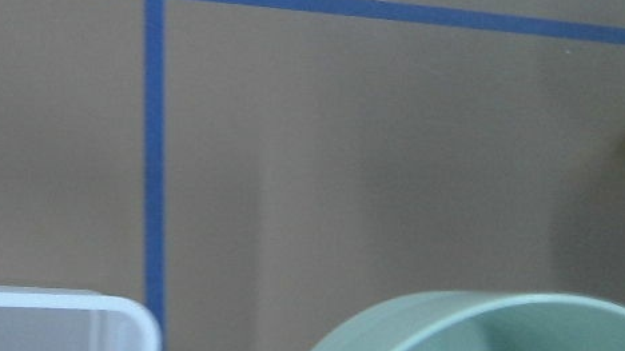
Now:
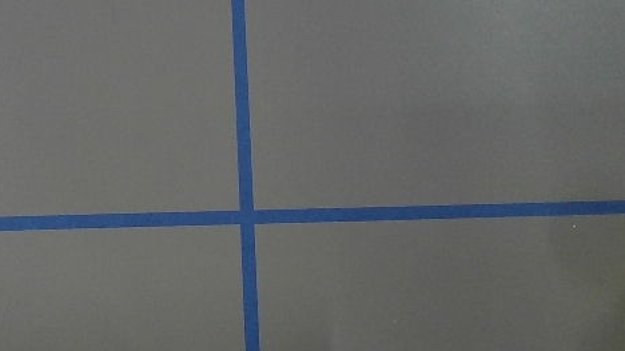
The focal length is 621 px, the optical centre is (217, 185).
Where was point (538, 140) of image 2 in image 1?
out of view
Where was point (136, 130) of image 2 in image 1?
out of view
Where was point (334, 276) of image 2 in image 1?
[270, 81]
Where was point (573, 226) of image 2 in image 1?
[564, 49]
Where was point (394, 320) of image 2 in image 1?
[342, 146]
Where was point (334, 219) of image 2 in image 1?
[276, 4]
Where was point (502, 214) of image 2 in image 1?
[485, 24]
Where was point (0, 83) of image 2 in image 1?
out of view
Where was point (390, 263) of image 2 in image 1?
[344, 71]
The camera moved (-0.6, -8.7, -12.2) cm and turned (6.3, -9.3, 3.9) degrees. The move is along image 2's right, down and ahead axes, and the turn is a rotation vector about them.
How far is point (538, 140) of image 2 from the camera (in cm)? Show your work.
Same point in image 1: out of view, so can't triangulate
Depth ≈ 46.5 cm
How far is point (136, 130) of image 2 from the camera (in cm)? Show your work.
Same point in image 1: out of view, so can't triangulate
Depth ≈ 44.9 cm
